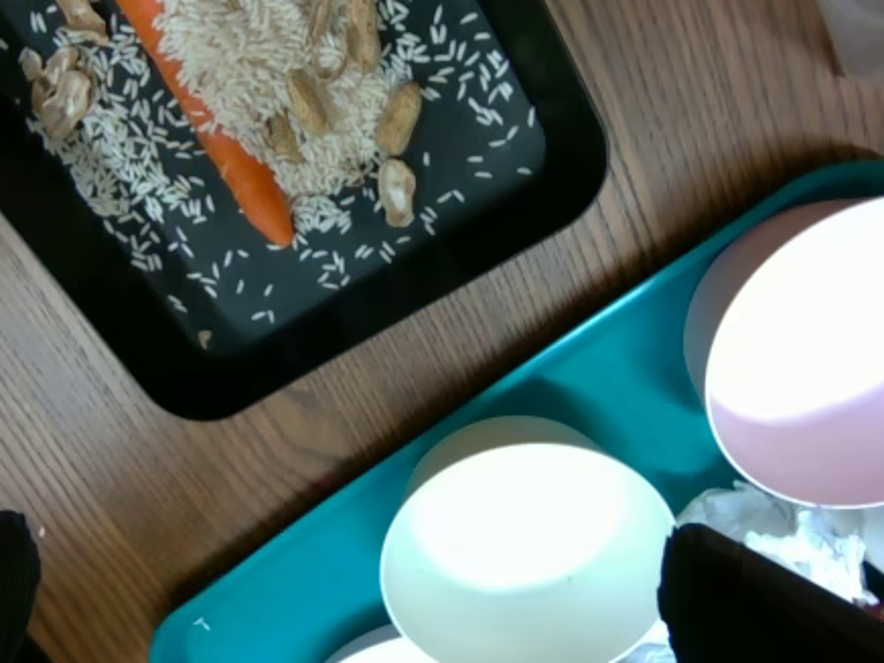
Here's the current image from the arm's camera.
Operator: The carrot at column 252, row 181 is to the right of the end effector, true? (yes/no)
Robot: no
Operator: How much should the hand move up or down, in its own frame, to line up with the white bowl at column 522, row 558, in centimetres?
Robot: down 16.5 centimetres
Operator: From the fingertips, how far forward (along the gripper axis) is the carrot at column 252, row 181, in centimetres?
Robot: around 16.7 centimetres
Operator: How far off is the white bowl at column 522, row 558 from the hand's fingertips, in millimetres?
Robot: around 241 millimetres
